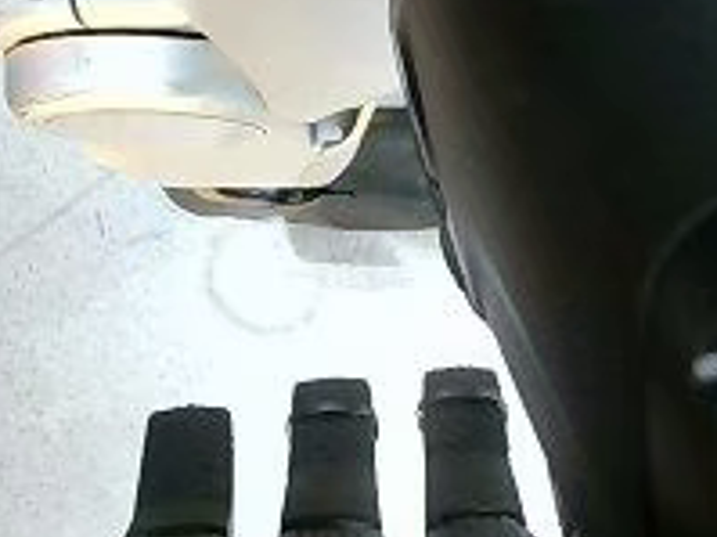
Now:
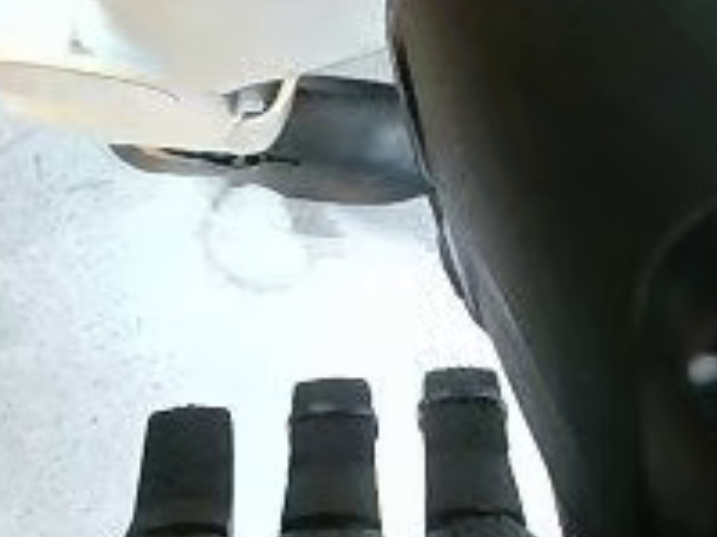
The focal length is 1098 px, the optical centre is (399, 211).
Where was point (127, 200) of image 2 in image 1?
[190, 246]
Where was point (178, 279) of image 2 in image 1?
[245, 320]
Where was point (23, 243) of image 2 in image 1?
[91, 298]
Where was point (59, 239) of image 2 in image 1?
[126, 292]
